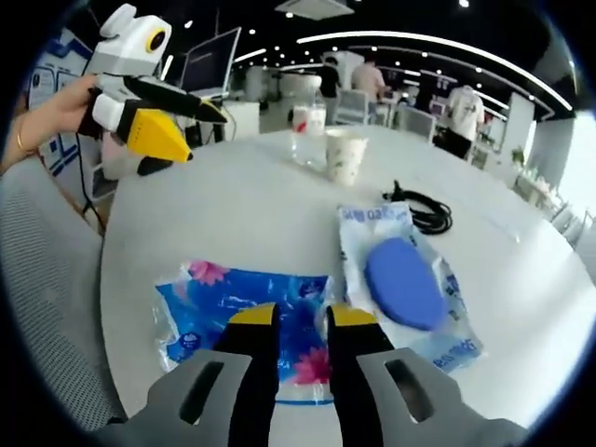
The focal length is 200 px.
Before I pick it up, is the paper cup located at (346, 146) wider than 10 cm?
No
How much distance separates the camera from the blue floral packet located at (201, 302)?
Approximately 5.0 in
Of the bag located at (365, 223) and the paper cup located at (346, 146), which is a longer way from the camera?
The paper cup
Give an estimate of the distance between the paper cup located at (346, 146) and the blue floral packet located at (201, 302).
Approximately 10.6 in
